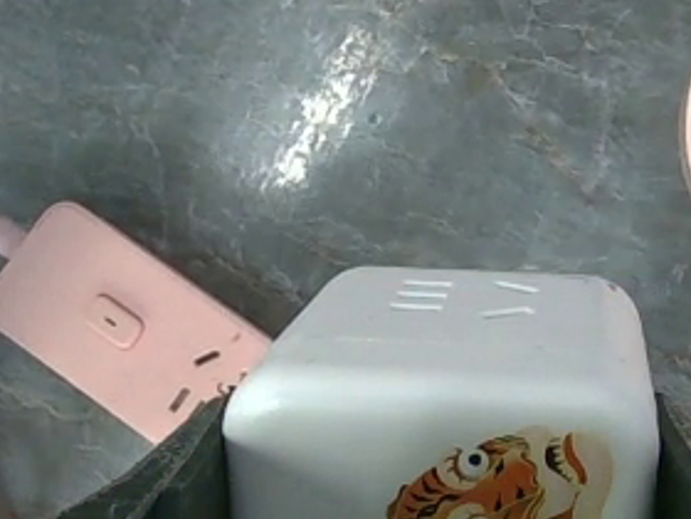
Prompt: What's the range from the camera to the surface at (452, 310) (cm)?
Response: Around 14.6 centimetres

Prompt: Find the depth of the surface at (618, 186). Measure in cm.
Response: Around 27.6 centimetres

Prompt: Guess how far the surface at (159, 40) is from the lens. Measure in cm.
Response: Around 31.6 centimetres

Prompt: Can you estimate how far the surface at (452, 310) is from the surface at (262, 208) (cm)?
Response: Around 17.1 centimetres

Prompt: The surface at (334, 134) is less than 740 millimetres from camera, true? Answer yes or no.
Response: Yes

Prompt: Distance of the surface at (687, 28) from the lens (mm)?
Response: Around 267 millimetres

